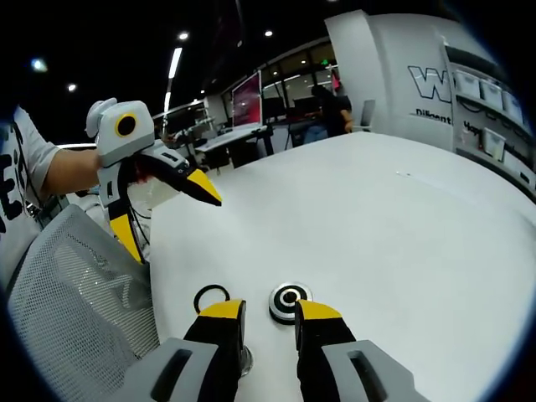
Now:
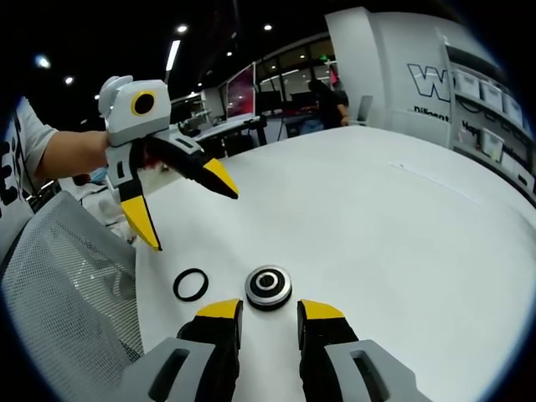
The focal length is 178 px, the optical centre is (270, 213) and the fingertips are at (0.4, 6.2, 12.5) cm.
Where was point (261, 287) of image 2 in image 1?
[285, 303]
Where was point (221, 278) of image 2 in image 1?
[241, 293]
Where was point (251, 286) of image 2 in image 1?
[275, 302]
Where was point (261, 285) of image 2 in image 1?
[285, 301]
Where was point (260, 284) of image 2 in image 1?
[283, 300]
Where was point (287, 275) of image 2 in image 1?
[309, 291]
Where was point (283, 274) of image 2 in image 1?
[305, 290]
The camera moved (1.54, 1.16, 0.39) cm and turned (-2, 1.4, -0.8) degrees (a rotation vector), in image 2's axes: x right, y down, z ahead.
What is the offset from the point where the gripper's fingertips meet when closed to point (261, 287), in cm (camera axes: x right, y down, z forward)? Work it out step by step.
Match in image 1: (285, 303)
Lens distortion: too large to triangulate
Depth by eye ≈ 14.4 cm
Right of the camera ≈ -0.7 cm
Down from the camera ≈ 6.4 cm
Offset = (right, down, depth) - fingertips = (-0.7, 6.4, 14.4) - (0.4, 6.2, 12.5) = (-1.1, 0.2, 1.9) cm
Would the fingertips close on that exact spot? no
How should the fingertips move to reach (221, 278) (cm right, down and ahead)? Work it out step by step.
Match in image 1: (241, 293)
Lens distortion: small
Without the rotation = (241, 293) rotated by (2, -1.4, 0.8) degrees = (236, 286)
Parallax in x = 236 - 221 = 15 px
Pixels from centre = 236 - 270 = -34 px
Depth = (focal length · move right - pixels from centre · move ahead) / parallax = (178 · 1.54 - (-34) · 0.39) / 15 = (274.12 - (-13.26)) / 15 = 287.38 / 15 = 19.2 cm
Right of the camera ≈ -5.6 cm
Down from the camera ≈ 7.6 cm
Offset = (right, down, depth) - fingertips = (-5.6, 7.6, 19.2) - (0.4, 6.2, 12.5) = (-6.0, 1.4, 6.7) cm
Would the fingertips close on that exact spot? no
